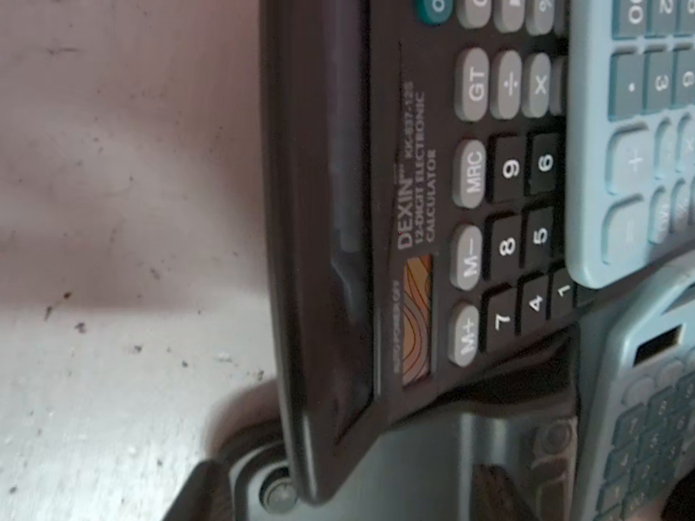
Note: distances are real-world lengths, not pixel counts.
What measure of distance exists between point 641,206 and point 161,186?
0.148m

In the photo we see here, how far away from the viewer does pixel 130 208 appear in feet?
0.380

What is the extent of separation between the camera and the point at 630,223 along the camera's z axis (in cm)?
15.9

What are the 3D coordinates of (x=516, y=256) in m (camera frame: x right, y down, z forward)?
(0.052, -0.002, 0.150)

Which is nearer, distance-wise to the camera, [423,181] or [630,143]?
[423,181]

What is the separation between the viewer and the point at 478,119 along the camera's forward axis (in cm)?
12.6

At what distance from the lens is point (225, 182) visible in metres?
0.125

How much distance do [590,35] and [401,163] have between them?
69 millimetres

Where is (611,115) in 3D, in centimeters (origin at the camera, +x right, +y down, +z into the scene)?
(8.0, -4.1, 14.2)

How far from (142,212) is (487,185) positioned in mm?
90

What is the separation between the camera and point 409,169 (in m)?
0.118

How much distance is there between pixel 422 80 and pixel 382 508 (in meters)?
0.113

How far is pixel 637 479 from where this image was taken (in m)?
0.224

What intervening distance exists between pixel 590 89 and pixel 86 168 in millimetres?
132

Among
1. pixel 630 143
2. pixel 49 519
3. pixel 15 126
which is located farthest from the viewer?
pixel 630 143

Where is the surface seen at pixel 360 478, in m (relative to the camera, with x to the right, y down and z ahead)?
(0.004, 0.057, 0.146)

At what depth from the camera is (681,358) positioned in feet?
0.683

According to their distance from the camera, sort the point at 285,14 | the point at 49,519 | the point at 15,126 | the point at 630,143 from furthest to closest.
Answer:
the point at 630,143
the point at 49,519
the point at 15,126
the point at 285,14

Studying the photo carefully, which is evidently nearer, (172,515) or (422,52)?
(172,515)

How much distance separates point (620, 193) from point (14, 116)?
0.538 feet

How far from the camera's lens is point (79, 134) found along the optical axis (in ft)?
0.351

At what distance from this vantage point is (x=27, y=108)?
102mm

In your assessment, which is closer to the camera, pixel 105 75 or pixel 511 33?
pixel 105 75
